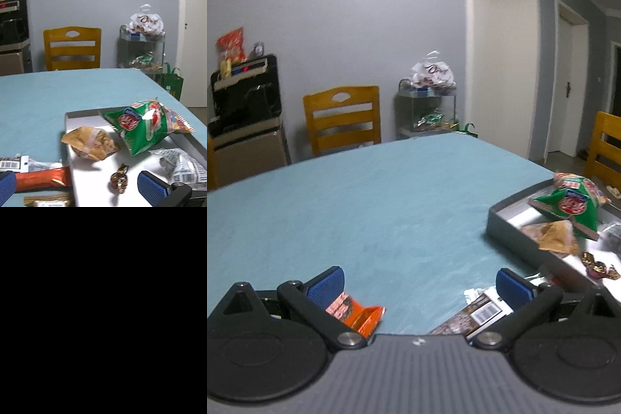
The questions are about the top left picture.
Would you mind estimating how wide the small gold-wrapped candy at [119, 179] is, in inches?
0.9

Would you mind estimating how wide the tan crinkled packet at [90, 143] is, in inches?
1.8

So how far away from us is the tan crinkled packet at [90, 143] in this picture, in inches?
10.1

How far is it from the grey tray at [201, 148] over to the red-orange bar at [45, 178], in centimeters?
22.6

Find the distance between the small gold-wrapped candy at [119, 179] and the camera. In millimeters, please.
230

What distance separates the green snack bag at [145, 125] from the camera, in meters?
0.258

